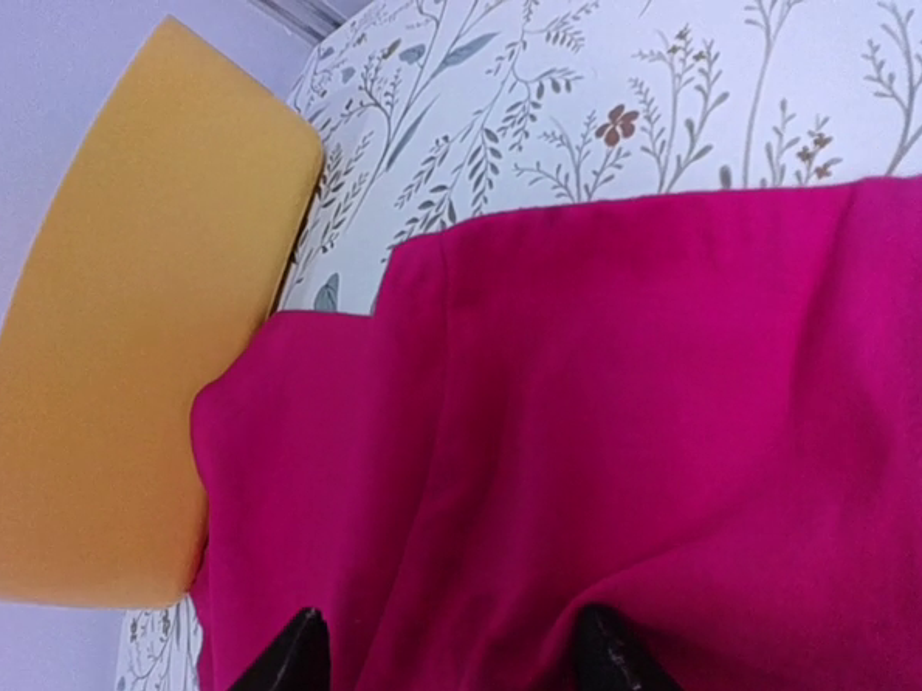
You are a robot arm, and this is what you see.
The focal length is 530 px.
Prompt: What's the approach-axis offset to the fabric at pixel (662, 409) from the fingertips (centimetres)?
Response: Roughly 2.1 cm ahead of the tips.

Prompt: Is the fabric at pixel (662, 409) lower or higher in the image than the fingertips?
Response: The fabric at pixel (662, 409) is higher in the image.

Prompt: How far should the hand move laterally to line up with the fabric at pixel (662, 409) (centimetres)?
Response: Something like 4.0 cm to the right.

